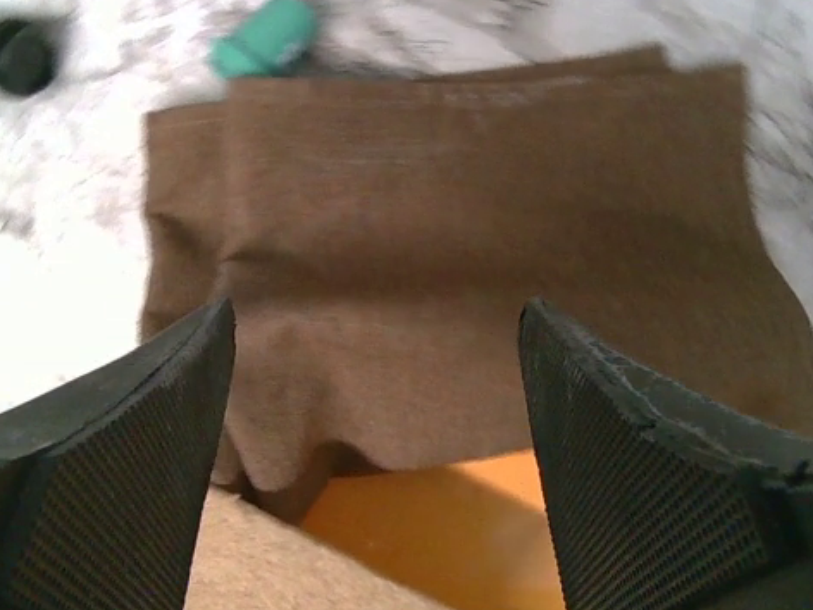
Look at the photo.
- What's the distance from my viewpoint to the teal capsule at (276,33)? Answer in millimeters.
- 288 millimeters
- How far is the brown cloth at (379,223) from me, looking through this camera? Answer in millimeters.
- 302 millimeters
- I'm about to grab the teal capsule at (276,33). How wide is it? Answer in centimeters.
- 2.8 centimeters
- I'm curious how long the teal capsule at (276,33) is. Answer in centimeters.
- 4.8 centimeters
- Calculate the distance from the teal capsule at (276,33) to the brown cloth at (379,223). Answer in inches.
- 3.6 inches
